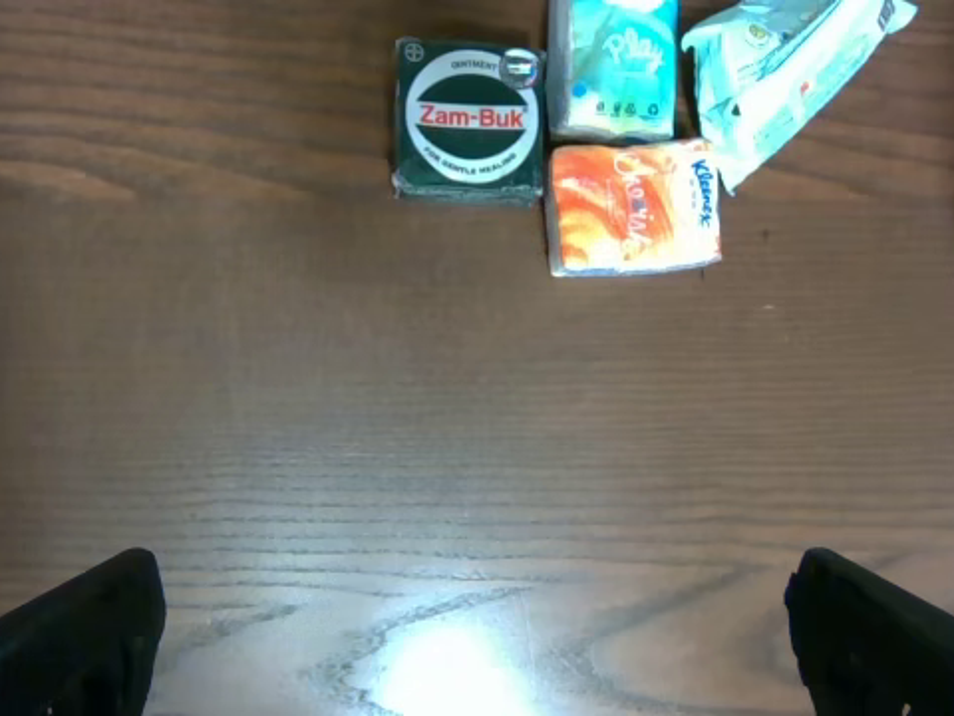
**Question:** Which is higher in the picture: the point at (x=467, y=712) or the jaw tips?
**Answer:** The jaw tips are higher in the picture.

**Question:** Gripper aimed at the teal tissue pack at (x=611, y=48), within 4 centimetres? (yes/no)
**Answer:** no

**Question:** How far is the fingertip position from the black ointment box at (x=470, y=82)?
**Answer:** From the fingertips, the distance to the black ointment box at (x=470, y=82) comes to 22.9 centimetres.

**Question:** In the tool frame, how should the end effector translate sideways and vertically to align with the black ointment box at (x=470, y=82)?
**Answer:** Aligning the claw with the black ointment box at (x=470, y=82) in the tool frame takes 0.1 centimetres left and 5.8 centimetres up.

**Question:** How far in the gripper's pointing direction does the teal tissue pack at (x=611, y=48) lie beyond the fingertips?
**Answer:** To be level with the teal tissue pack at (x=611, y=48), the gripper must still advance 22.7 centimetres.

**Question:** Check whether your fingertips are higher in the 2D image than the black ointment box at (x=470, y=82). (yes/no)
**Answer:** No.

